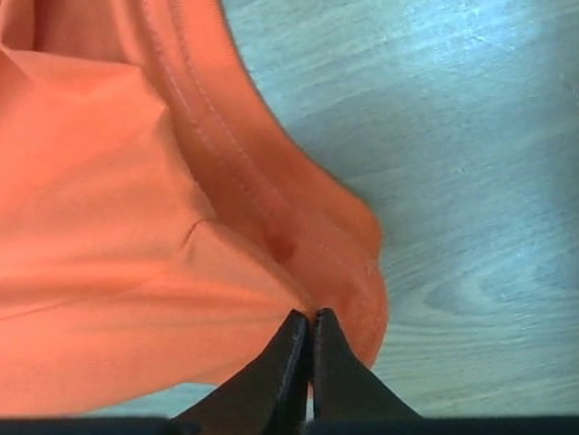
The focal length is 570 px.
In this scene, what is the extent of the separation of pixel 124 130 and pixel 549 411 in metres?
0.196

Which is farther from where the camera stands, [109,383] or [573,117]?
[109,383]

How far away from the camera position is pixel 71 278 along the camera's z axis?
22.7 centimetres

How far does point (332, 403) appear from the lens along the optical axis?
8.4 centimetres

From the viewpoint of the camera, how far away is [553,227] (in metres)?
0.200

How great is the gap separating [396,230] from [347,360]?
0.112 metres

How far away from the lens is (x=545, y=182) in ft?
0.648

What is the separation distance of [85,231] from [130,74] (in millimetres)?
61

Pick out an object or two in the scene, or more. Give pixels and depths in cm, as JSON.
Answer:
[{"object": "collar", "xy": [331, 266], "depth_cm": 21.0}]

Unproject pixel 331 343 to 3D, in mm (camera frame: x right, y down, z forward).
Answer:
(9, 26, 116)

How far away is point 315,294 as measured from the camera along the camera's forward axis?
21.0 centimetres

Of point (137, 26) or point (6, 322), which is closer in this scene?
point (137, 26)

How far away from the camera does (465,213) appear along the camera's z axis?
8.05 inches

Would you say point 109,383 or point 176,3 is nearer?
point 176,3

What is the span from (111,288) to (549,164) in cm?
17.1

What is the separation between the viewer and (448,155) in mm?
202

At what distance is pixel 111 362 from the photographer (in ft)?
0.775

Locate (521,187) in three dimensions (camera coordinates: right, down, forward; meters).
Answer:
(0.084, -0.011, 0.199)
